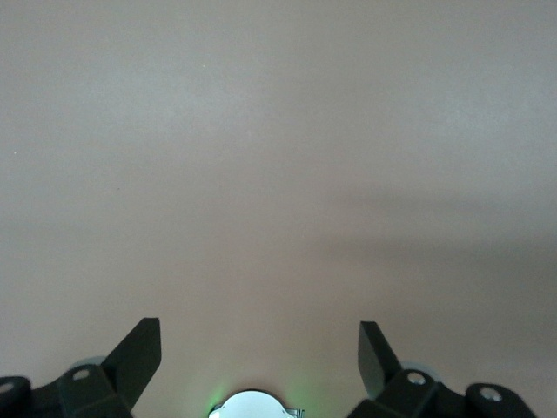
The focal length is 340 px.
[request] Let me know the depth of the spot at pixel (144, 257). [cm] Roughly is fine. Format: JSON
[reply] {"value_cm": 65}
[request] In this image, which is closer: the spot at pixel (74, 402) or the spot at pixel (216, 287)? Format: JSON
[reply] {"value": "spot at pixel (74, 402)"}
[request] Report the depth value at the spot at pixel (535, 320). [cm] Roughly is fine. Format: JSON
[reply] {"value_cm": 65}
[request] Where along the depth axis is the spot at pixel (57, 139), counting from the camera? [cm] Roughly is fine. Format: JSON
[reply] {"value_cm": 61}
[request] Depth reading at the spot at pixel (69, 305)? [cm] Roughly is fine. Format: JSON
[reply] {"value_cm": 67}
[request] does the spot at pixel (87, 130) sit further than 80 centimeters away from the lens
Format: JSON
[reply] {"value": false}
